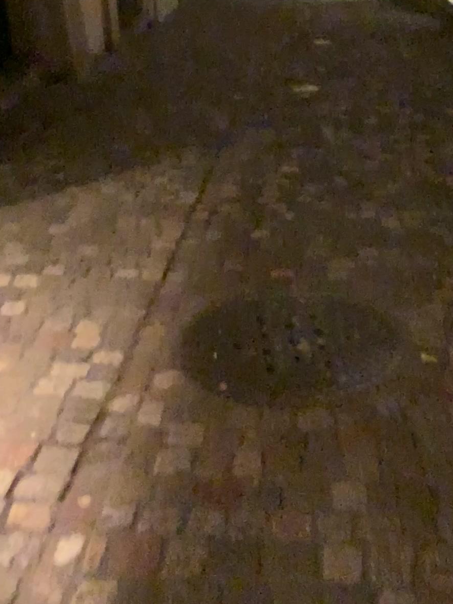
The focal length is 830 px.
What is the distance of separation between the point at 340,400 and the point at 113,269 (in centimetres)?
114

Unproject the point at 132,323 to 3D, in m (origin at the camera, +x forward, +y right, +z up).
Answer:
(2.69, -0.30, -0.07)

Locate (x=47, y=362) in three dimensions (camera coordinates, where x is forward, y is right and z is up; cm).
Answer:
(248, -52, -17)

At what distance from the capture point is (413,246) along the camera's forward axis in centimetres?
315

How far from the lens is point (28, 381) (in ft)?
7.81

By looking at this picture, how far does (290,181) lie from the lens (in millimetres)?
3860

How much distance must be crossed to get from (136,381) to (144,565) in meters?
0.69

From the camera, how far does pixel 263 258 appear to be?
3.12 meters

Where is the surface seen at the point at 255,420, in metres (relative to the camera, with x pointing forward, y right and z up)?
(2.19, 0.08, -0.31)

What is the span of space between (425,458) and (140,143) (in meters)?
2.91

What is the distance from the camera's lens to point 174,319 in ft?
8.92

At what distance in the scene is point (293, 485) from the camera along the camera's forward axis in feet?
6.39

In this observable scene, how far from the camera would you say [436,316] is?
2.66m

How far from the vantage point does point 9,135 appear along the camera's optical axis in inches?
182

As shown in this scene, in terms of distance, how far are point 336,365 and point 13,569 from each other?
106 cm

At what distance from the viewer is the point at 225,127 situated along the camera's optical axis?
4670 mm
